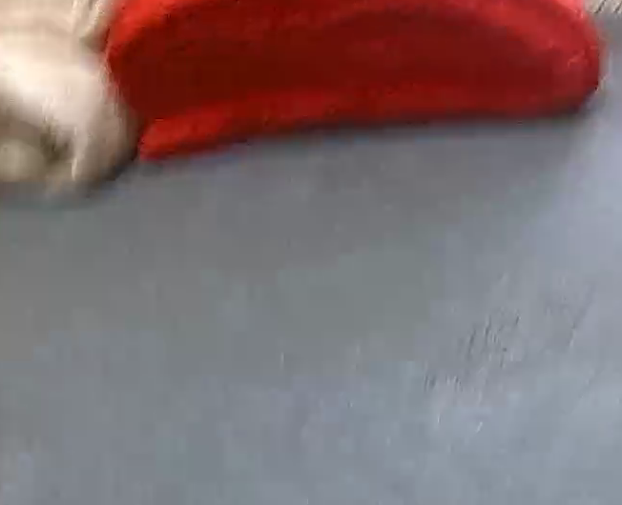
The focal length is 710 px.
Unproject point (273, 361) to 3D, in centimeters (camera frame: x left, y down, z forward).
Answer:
(2.8, 7.9, 51.6)

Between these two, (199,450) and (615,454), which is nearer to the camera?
(615,454)

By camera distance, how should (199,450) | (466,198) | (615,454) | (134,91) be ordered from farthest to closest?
(134,91)
(466,198)
(199,450)
(615,454)

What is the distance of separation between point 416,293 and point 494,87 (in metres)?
0.350

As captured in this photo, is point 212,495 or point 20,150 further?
point 20,150

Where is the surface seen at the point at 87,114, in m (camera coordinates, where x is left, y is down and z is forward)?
(0.296, -0.188, 0.897)

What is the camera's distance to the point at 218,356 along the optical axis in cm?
54.0

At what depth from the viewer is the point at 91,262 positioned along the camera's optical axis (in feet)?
2.455

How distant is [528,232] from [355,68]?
1.081 feet

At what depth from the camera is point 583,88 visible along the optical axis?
762 millimetres

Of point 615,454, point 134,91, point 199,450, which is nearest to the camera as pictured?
point 615,454

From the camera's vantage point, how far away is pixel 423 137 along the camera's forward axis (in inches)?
32.00

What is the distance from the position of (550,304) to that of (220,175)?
481 millimetres

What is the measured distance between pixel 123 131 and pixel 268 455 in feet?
2.069

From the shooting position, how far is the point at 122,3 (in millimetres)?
890

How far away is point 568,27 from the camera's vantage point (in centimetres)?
74.0

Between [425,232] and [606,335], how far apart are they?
21.2 centimetres

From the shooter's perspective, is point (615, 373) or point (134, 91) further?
point (134, 91)

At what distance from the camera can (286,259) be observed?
639 mm

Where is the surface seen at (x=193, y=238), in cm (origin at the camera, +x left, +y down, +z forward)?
(12.2, -1.6, 73.0)

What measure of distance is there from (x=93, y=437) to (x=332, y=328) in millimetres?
197

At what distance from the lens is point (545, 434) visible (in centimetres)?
39.0

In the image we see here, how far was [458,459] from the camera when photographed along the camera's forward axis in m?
0.390
